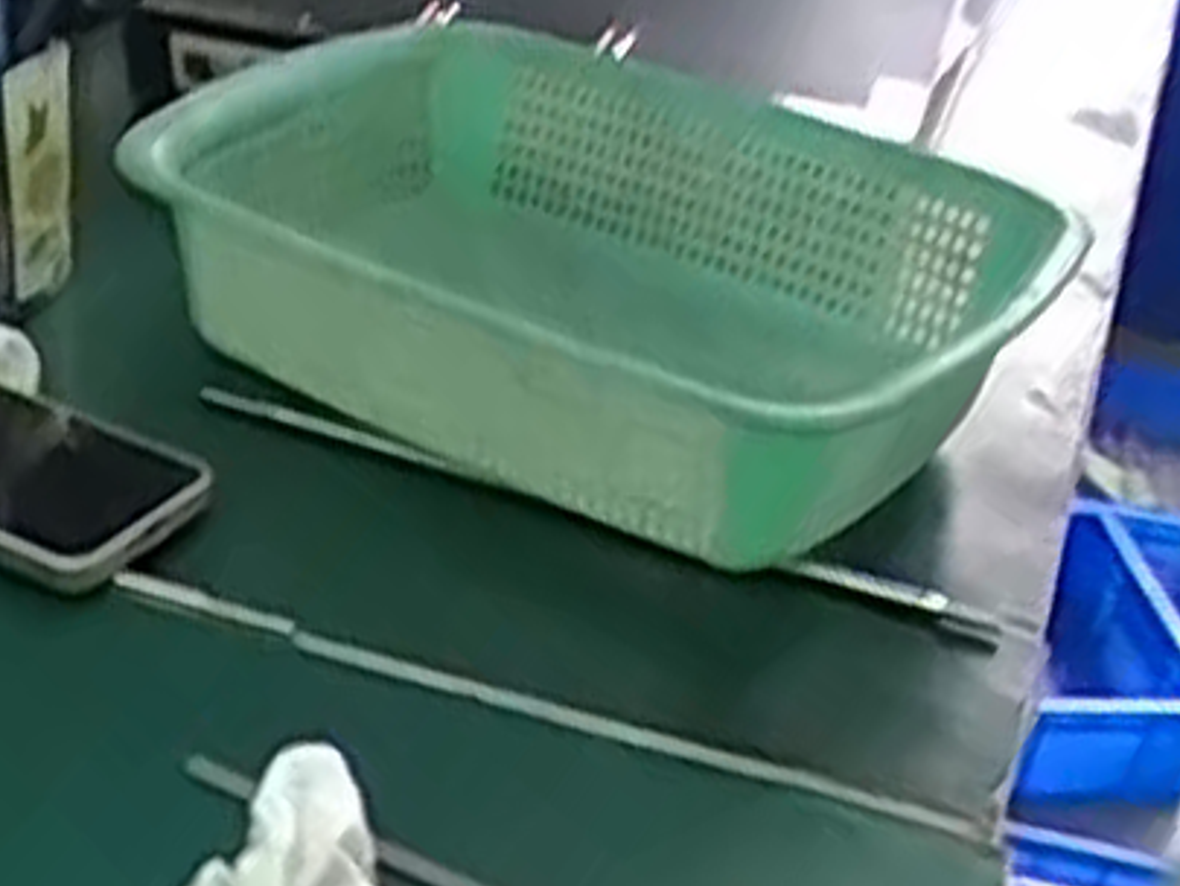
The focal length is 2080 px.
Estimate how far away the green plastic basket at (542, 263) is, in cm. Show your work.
Edges: (128, 127), (974, 405)
Physical span ≈ 31.2 cm
Span in pixels = sqrt((974 - 128)^2 + (405 - 127)^2) = 891 px
Depth = focal length * physical span / span in pixels = 2080 * 31.2 / 891 = 72.8 cm
